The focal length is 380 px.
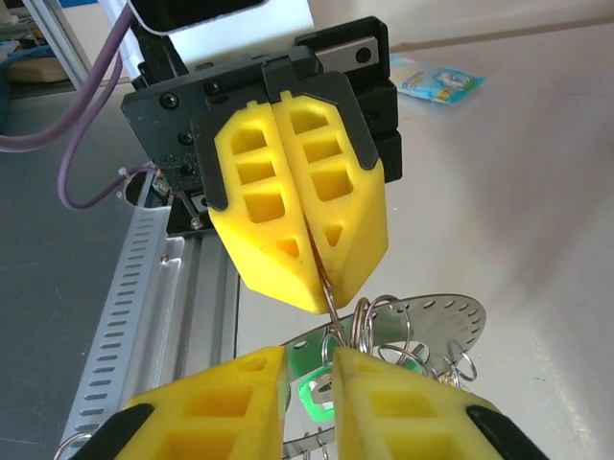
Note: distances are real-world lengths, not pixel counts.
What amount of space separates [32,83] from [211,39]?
77.1 centimetres

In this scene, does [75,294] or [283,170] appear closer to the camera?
[283,170]

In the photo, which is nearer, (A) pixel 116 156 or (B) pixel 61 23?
(A) pixel 116 156

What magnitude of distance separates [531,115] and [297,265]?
1.668ft

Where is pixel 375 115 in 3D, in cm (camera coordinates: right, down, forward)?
(2.9, -4.8, 15.7)

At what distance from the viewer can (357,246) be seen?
0.324ft

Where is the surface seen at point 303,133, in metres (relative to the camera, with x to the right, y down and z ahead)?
(0.000, -0.029, 0.112)

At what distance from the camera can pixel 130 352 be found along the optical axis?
1.063 ft

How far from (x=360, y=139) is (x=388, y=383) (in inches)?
2.61

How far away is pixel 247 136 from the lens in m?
0.116

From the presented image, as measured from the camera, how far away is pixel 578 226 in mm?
358

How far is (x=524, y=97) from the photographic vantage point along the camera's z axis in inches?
20.03

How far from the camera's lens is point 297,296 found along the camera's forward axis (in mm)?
99

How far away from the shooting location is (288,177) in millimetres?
105

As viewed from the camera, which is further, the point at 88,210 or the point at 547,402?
the point at 88,210

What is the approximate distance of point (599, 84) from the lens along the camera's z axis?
508 millimetres

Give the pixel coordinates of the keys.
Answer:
[311, 395]

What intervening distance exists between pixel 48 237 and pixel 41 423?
0.216 m
